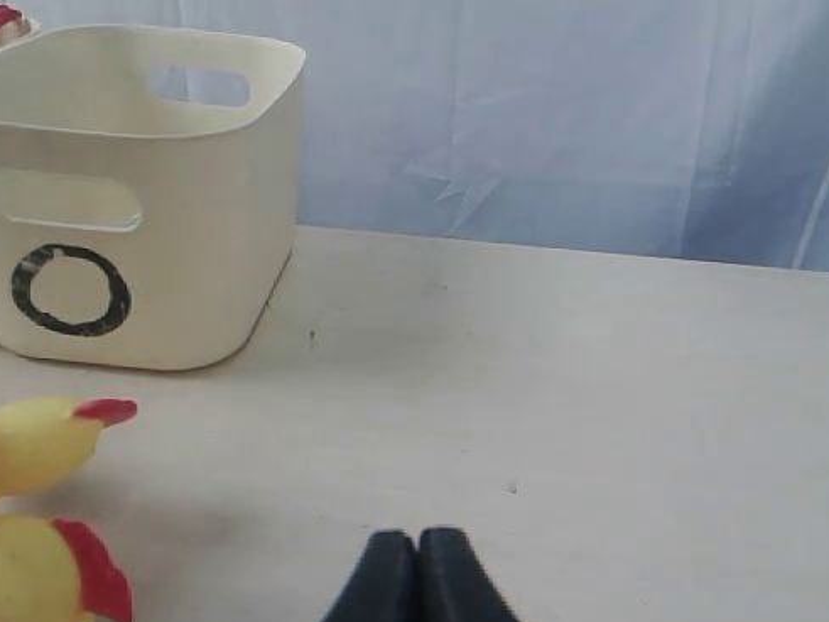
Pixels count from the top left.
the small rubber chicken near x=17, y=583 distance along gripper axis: 150 millimetres
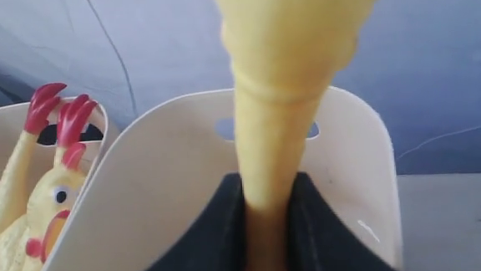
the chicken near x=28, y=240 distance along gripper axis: 113 millimetres
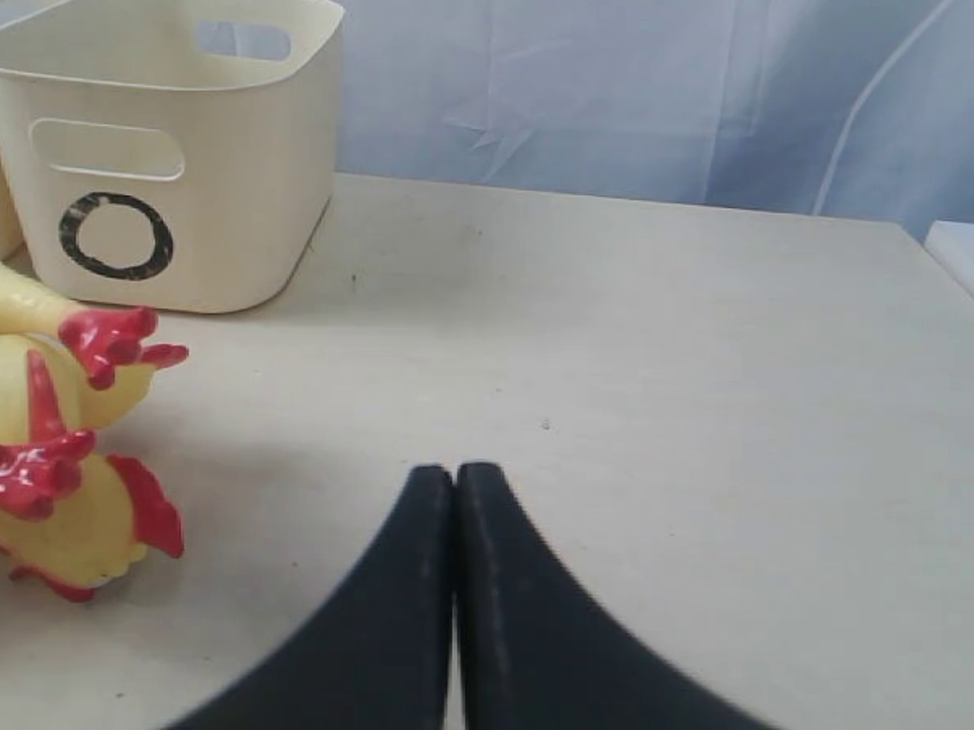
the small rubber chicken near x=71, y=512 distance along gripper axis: 150 millimetres
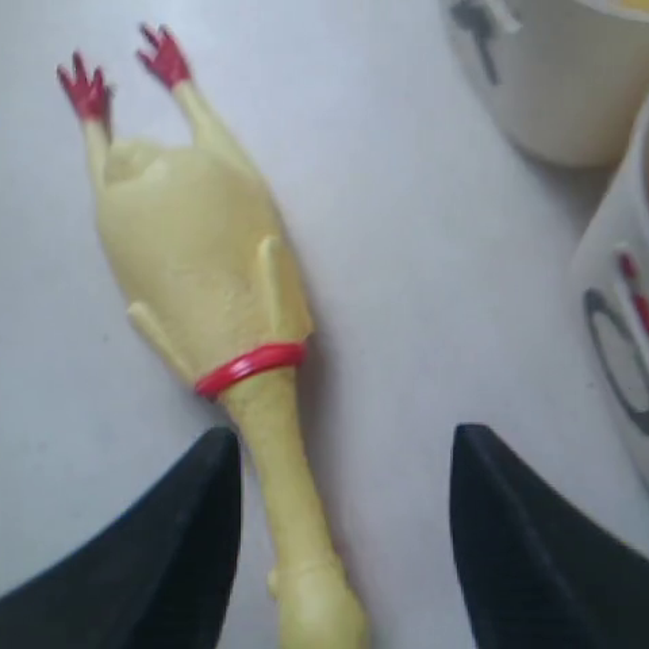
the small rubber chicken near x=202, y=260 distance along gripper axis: 182 millimetres
